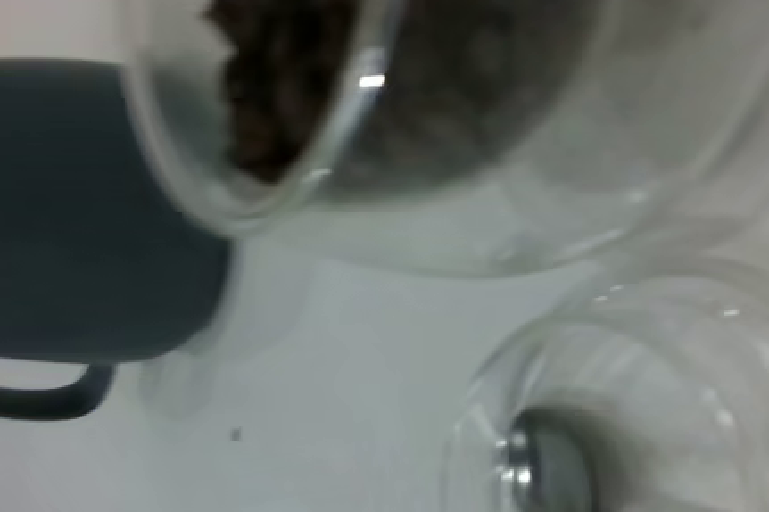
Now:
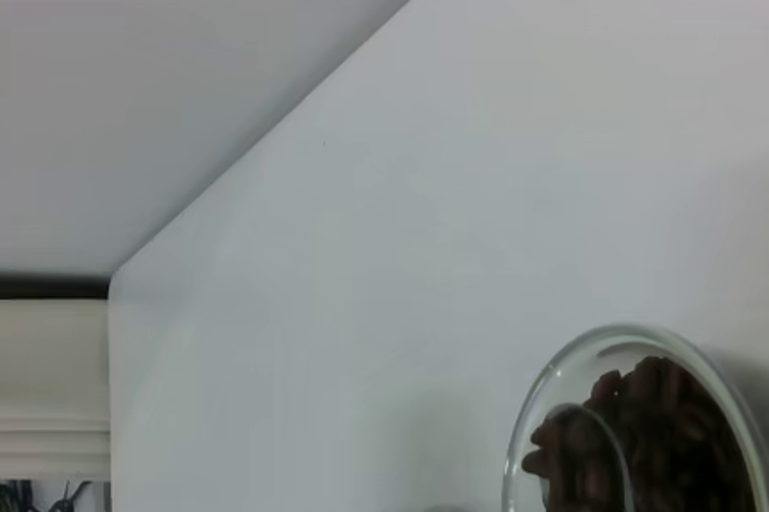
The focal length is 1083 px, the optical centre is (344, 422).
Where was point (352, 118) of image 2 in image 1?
out of view
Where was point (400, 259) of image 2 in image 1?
out of view
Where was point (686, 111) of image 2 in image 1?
out of view
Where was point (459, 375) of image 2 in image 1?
out of view
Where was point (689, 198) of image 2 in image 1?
out of view
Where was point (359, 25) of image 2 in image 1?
out of view
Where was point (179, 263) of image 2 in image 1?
out of view
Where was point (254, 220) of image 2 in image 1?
out of view
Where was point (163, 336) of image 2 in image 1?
out of view
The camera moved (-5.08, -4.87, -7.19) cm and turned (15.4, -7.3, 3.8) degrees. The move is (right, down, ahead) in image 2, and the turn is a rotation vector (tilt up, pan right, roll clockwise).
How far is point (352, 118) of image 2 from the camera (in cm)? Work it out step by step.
Same point in image 1: out of view, so can't triangulate
Depth ≈ 52.6 cm
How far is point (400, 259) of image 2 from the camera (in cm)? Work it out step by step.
Same point in image 1: out of view, so can't triangulate
Depth ≈ 48.1 cm
